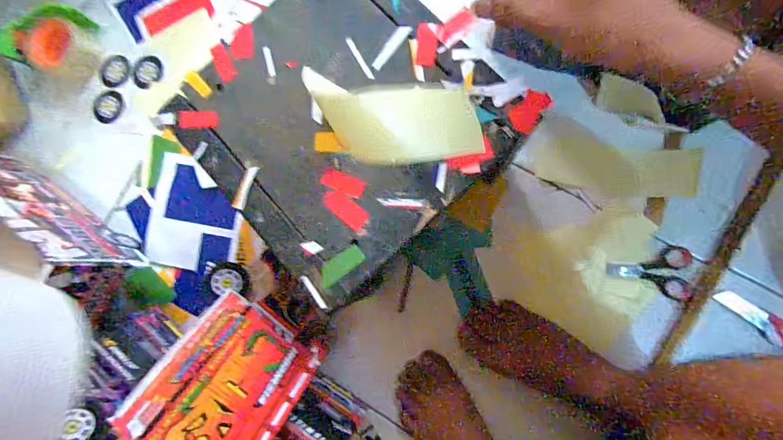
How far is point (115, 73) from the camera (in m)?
0.645
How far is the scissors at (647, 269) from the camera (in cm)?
52.0
